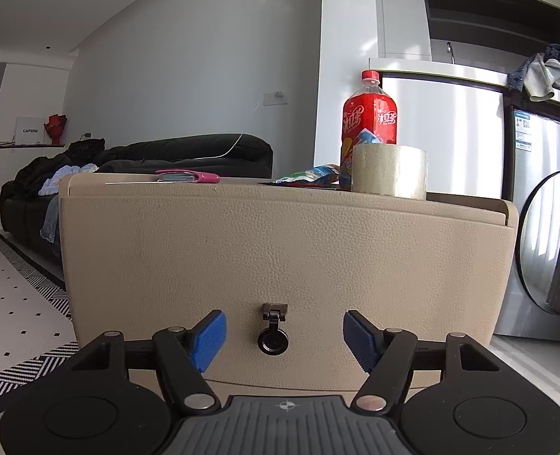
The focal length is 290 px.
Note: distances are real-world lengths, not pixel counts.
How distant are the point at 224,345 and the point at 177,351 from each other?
0.476 ft

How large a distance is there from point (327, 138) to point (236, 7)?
1.543 metres

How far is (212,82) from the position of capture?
74.07 inches

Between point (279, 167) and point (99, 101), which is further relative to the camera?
point (99, 101)

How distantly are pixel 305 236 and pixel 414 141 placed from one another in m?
0.862

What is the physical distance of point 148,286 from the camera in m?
0.207

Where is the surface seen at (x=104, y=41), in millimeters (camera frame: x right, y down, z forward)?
(-2123, -2308, 2497)

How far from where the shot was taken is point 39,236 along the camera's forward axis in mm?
1159

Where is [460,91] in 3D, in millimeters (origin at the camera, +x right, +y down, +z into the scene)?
(608, -478, 774)

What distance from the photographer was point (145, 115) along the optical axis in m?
2.213

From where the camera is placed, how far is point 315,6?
1491 mm

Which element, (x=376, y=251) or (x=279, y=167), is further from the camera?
(x=279, y=167)

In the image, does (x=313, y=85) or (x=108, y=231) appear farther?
(x=313, y=85)

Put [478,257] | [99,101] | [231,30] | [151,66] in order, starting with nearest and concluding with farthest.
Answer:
[478,257], [231,30], [151,66], [99,101]

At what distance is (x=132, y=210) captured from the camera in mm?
201

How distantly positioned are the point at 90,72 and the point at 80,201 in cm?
382.7

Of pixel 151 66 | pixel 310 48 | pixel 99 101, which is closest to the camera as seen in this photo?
pixel 310 48

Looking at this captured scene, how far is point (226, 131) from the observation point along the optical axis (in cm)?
187.2

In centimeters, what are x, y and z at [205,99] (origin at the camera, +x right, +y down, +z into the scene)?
(-54.0, -94.0, 192.1)

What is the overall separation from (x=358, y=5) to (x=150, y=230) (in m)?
1.327

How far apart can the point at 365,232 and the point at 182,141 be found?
175.2 cm

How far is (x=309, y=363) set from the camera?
20.8 centimetres

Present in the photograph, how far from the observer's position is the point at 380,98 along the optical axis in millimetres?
398
